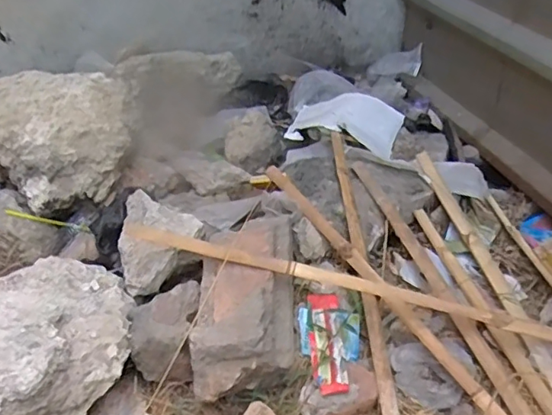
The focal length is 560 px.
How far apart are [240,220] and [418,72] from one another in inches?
28.26

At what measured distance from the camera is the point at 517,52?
116.2 cm

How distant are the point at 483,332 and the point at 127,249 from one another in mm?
640

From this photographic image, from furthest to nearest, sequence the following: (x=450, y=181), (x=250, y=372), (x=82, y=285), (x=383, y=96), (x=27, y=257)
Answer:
(x=383, y=96) → (x=450, y=181) → (x=27, y=257) → (x=82, y=285) → (x=250, y=372)

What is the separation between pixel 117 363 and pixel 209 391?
14.8 centimetres

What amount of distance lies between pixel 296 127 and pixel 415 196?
0.359 meters

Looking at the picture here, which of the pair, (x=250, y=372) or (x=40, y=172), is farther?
(x=40, y=172)

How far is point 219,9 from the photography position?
1.468 m

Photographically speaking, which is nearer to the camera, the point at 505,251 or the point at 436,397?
the point at 436,397

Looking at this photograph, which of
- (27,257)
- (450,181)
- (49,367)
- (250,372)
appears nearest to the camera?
(49,367)

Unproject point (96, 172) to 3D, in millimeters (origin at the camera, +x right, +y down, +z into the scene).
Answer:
(-359, -71, 1123)

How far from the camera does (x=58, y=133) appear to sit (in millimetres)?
1097

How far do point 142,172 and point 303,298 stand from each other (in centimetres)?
48.1

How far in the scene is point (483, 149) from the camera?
1292 mm

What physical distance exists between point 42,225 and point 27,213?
3.7 centimetres

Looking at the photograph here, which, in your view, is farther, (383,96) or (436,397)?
(383,96)

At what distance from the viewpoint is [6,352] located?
29.88 inches

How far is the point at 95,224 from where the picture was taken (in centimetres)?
109.8

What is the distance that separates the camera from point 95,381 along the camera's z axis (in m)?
0.818

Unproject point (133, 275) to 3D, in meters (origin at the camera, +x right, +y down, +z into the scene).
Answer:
(-0.249, 0.118, 0.983)

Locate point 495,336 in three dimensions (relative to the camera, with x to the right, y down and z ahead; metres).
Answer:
(0.372, 0.218, 0.953)

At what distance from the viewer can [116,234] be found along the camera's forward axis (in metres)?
1.060

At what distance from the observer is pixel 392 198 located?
1.160 m
